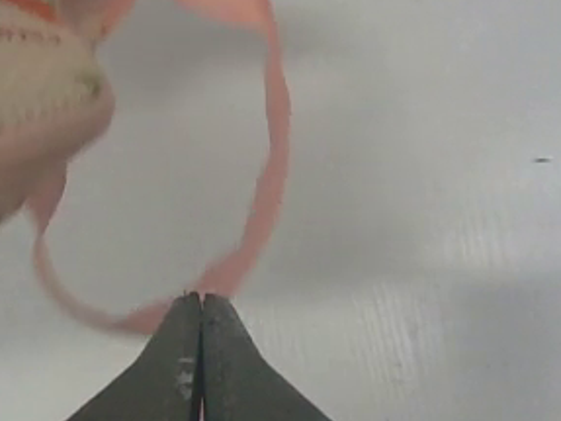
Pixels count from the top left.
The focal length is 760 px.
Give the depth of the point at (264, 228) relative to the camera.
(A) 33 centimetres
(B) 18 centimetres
A
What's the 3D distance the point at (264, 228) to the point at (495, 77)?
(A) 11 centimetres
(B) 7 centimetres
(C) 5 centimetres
A
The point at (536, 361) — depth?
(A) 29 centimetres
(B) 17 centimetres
A
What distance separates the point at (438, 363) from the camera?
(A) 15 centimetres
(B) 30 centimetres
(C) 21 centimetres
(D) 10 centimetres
B
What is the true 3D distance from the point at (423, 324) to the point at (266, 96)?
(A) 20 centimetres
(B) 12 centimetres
B
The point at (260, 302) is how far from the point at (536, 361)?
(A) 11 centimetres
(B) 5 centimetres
A
